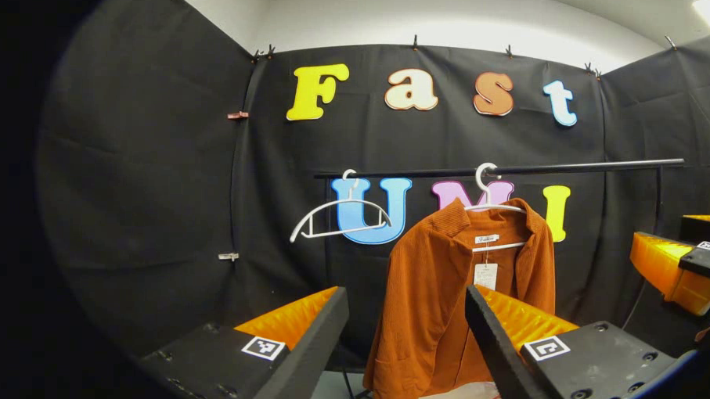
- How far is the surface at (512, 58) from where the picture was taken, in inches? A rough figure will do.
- 36 inches
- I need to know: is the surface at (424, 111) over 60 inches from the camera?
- No
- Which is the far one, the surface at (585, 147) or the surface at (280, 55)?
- The surface at (280, 55)
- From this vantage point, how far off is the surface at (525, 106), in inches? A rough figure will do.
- 36 inches
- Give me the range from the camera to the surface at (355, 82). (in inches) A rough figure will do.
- 41 inches
